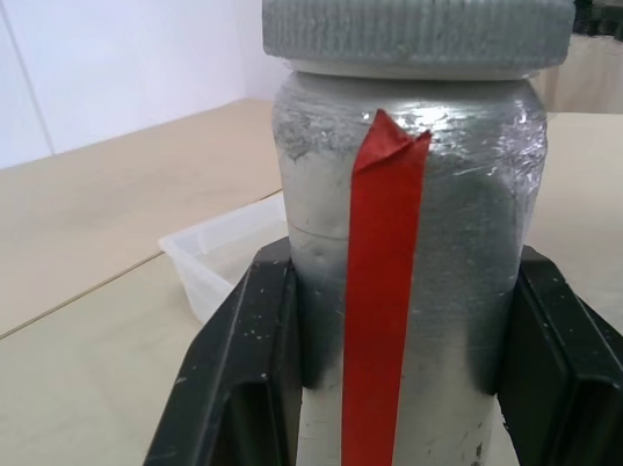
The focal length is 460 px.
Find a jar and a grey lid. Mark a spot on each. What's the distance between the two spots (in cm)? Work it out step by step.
Jar: at (442, 59), depth ≈ 5.9 cm
Grey lid: at (442, 34), depth ≈ 5.8 cm
Offset in the image plane ≈ 0.3 cm
Depth offset = 5.9 - 5.8 = 0.1 cm
Total distance = sqrt(offset in the image plane^2 + depth offset^2) = sqrt(0.3^2 + 0.1^2) = 0.3 cm
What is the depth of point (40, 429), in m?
0.184
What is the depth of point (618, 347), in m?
0.065
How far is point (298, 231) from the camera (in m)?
0.074
